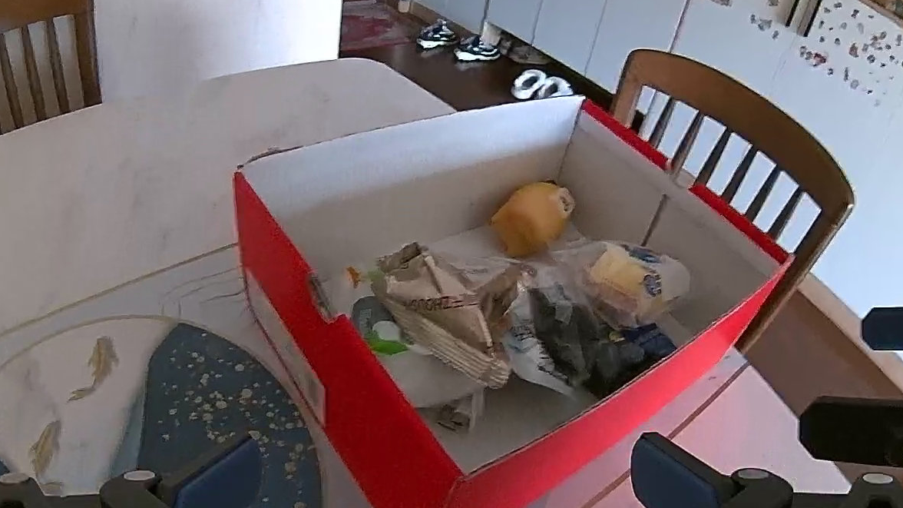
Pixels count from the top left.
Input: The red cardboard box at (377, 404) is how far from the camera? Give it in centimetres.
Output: 23 centimetres.
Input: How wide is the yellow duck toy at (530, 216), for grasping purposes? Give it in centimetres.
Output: 7 centimetres.
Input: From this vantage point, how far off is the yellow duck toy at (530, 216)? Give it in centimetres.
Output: 41 centimetres.
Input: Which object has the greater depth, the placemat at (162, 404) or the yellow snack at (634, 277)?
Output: The yellow snack.
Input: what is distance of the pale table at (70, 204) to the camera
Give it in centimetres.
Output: 41 centimetres.
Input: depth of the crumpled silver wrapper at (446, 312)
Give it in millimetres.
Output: 290 millimetres.
